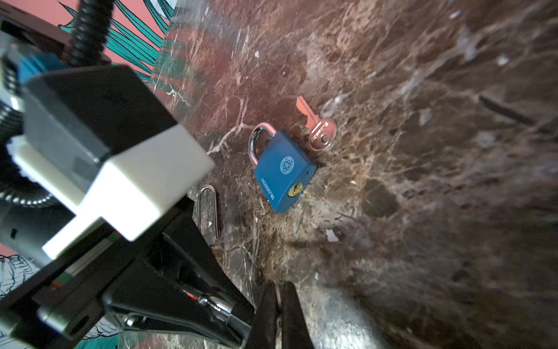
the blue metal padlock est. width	4 cm
